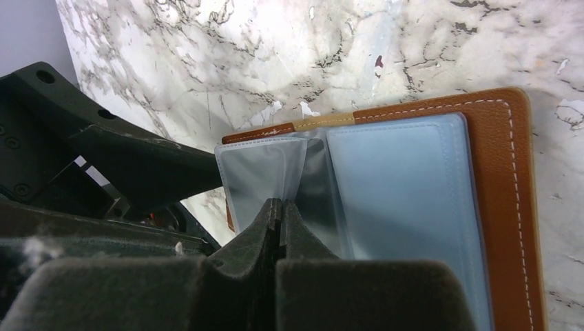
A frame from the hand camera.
To line up with the brown card holder at (x=495, y=110), the gripper must shift right.
